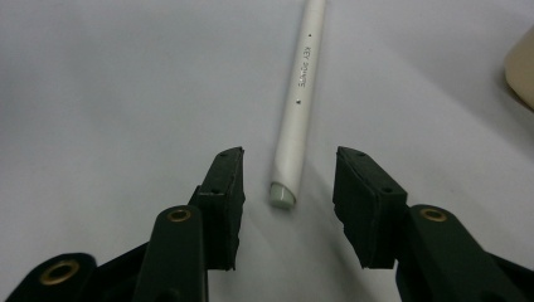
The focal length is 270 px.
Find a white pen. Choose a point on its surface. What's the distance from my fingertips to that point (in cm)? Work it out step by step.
Where the fingertips would meet: at (288, 166), depth ≈ 11.2 cm
White pen: at (284, 185), depth ≈ 11.2 cm
Ahead = object depth - fingertip depth = 11.2 - 11.2 = 0.0 cm
Right of the fingertips ≈ -0.2 cm
Down from the fingertips ≈ 0.8 cm
Straight-line distance = √(ahead² + right² + down²) = √(0.0² + (-0.2)² + 0.8²) = 0.8 cm
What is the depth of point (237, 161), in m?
0.09
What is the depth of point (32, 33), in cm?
17.0
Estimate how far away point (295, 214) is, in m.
0.11
